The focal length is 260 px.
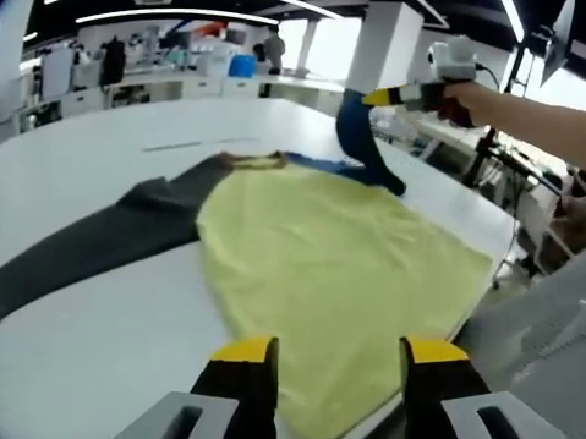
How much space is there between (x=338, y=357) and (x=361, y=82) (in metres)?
4.781

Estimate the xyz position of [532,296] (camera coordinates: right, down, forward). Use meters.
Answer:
(0.235, 0.077, 0.167)

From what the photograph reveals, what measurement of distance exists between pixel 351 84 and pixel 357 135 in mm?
4590

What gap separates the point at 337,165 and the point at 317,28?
6.180 metres

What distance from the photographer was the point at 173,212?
1.008 ft

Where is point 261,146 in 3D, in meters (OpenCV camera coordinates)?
(-0.075, -0.164, 0.566)

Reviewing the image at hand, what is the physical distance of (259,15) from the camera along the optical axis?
16.856 ft

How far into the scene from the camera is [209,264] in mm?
244

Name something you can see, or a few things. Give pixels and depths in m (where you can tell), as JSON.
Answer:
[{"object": "white table", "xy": [70, 345]}, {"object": "dark grey sleeve", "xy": [96, 240]}, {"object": "yellow garment", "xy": [316, 259], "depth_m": 0.275}, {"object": "white mesh chair", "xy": [559, 356]}]

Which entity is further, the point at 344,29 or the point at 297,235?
the point at 344,29

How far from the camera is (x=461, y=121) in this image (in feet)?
1.042

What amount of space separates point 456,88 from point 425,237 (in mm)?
231

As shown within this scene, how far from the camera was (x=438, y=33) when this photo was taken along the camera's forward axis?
3511 mm

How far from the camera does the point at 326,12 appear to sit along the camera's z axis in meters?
4.538

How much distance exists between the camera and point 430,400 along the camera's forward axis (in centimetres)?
5.4

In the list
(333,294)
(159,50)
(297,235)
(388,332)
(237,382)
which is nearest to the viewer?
(237,382)

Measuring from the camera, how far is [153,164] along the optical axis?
41.9cm

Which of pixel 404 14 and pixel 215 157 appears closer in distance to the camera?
pixel 215 157
